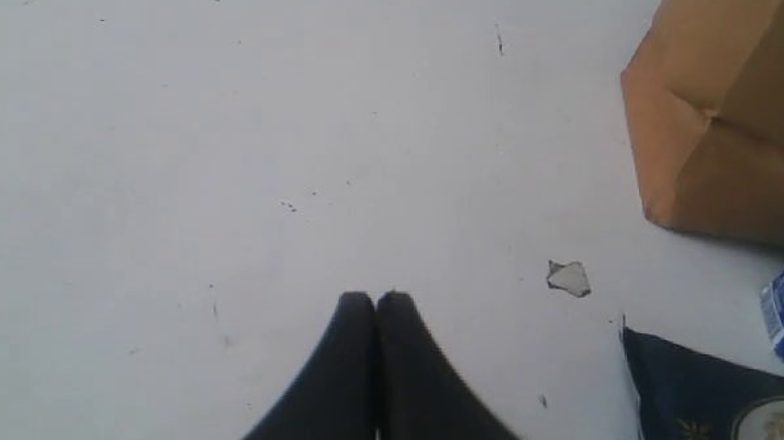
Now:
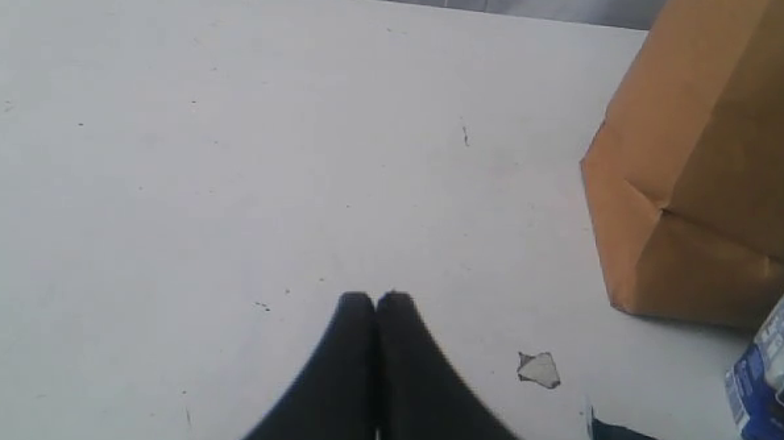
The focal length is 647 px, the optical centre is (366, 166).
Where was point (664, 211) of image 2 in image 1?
[714, 120]
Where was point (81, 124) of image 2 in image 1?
[102, 21]
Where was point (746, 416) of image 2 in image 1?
[782, 332]
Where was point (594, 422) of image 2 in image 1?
[625, 330]
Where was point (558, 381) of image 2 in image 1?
[588, 290]
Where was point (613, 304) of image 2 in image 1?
[648, 218]
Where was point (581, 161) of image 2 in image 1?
[622, 73]
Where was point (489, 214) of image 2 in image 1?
[522, 124]
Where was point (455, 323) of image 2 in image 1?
[484, 231]
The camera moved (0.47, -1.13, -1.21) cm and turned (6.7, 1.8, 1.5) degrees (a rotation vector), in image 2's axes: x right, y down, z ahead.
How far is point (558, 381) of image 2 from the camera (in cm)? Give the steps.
In image 1: (588, 290)
Lens distortion: small
With the camera's turn undone = (588, 290) rotated by (-6.7, -1.8, -1.5) degrees = (576, 363)
Disparity in x = 576 - 558 = 18 px
Pixels from centre = 576 - 366 = 210 px
Depth = (focal length × move right - pixels from centre × move ahead) / disparity = (647 × 0.47 - 210 × (-1.21)) / 18 = (304.09 - (-254.1)) / 18 = 558.19 / 18 = 31.0 cm
